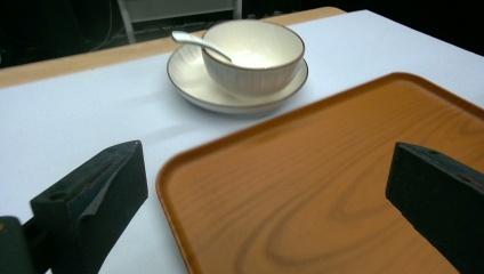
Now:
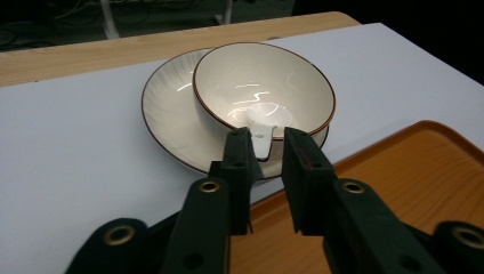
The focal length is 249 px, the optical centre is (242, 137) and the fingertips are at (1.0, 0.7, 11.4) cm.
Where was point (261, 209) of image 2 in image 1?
[263, 126]
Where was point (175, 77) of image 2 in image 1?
[190, 57]
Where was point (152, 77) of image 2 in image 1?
[173, 55]
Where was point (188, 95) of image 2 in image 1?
[201, 67]
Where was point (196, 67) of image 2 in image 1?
[204, 36]
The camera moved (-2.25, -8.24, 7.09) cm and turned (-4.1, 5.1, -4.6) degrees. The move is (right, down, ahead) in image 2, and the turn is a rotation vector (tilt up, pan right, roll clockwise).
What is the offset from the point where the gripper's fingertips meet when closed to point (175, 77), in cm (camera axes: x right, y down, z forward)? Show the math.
In image 1: (190, 57)
Lens distortion: small
Corrected for the turn = (190, 57) rotated by (4.1, -5.1, 4.6) degrees = (172, 30)
Disparity in y = 30 − 77 = -47 px
Pixels from centre = 30 − 137 = -107 px
Depth = (focal length × move down − pixels from centre × move ahead) ÷ disparity = (249 × (-8.24) − (-107) × 7.09) ÷ (-47) = (-2051.76 − (-758.63)) ÷ (-47) = -1293.13 ÷ (-47) = 27.5 cm
Right of the camera = (x − centre x) × depth ÷ focal length = (175 − 242) × 27.5 ÷ 249 = -7.4 cm
Down from the camera = (y − centre y) × depth ÷ focal length = (77 − 137) × 27.5 ÷ 249 = -6.6 cm
Offset = (right, down, depth) − fingertips = (-7.4, -6.6, 27.5) − (1.0, 0.7, 11.4) = (-8.4, -7.3, 16.1) cm
Would closing now pinch that exact spot? no
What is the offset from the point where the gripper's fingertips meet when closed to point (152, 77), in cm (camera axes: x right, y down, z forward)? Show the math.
In image 1: (173, 55)
Lens distortion: small
Corrected for the turn = (173, 55) rotated by (4.1, -5.1, 4.6) degrees = (154, 25)
Disparity in y = 25 − 77 = -52 px
Pixels from centre = 25 − 137 = -112 px
Depth = (focal length × move down − pixels from centre × move ahead) ÷ disparity = (249 × (-8.24) − (-112) × 7.09) ÷ (-52) = (-2051.76 − (-794.08)) ÷ (-52) = -1257.68 ÷ (-52) = 24.2 cm
Right of the camera = (x − centre x) × depth ÷ focal length = (152 − 242) × 24.2 ÷ 249 = -8.7 cm
Down from the camera = (y − centre y) × depth ÷ focal length = (77 − 137) × 24.2 ÷ 249 = -5.8 cm
Offset = (right, down, depth) − fingertips = (-8.7, -5.8, 24.2) − (1.0, 0.7, 11.4) = (-9.7, -6.5, 12.8) cm
Would closing now pinch that exact spot? no
